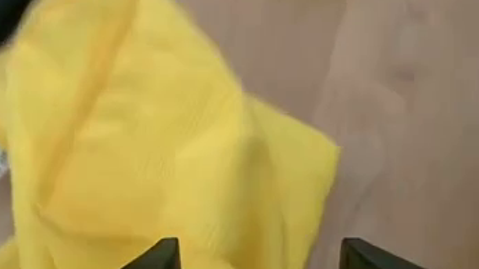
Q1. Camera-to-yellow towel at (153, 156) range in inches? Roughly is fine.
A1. 7 inches

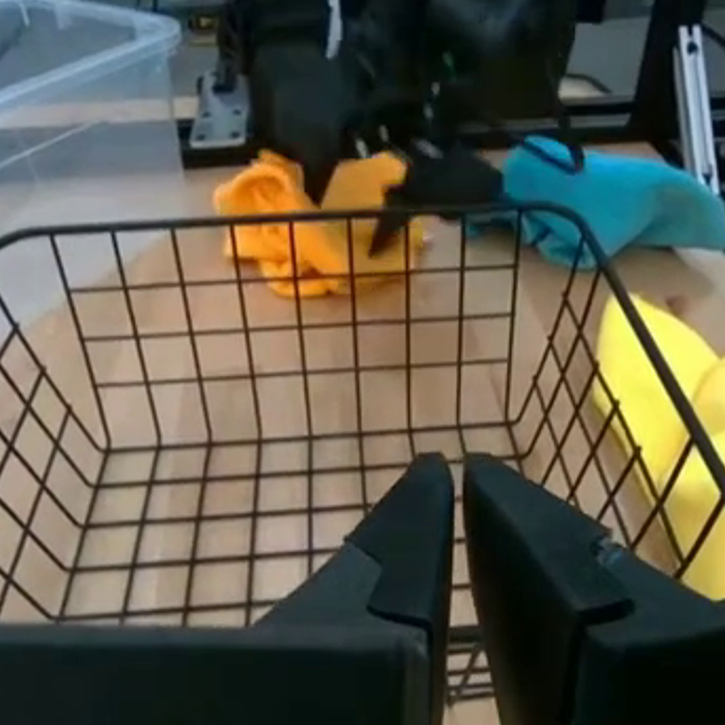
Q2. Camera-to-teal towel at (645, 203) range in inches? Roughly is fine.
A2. 19 inches

